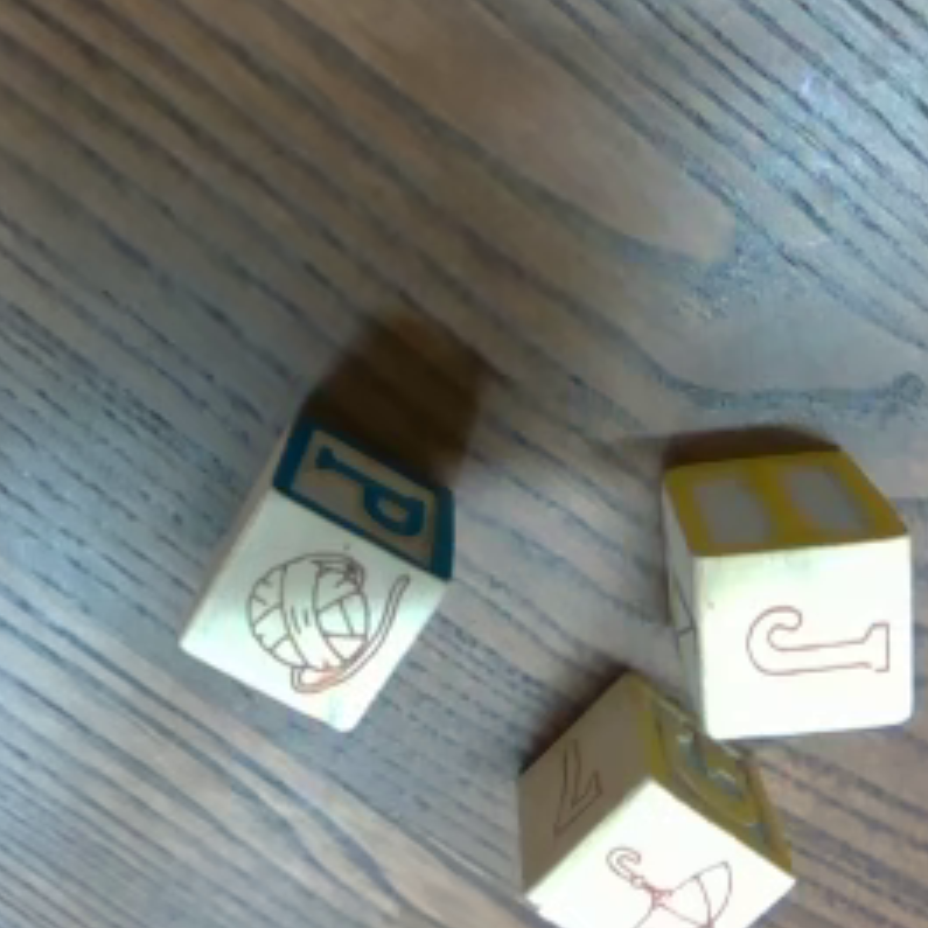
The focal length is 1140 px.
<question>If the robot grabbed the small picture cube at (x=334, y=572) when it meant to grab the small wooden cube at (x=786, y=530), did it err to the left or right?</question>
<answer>left</answer>
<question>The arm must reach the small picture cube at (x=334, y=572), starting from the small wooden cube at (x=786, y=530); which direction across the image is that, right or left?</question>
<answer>left</answer>
